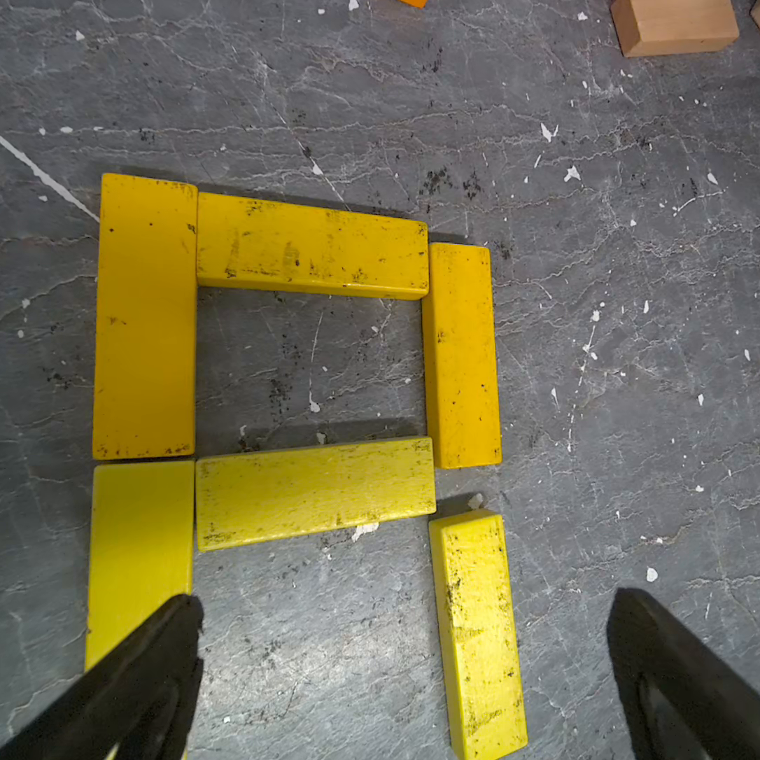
In the photo, does the yellow building block near (276, 246) appear to the left of the hand?
=> Yes
how far in front of the tool tip is the yellow building block near (276, 246), along the approach
=> 4.5 inches
The gripper tips — how far from the crosswise yellow block near (476, 628)?
=> 4.5 inches
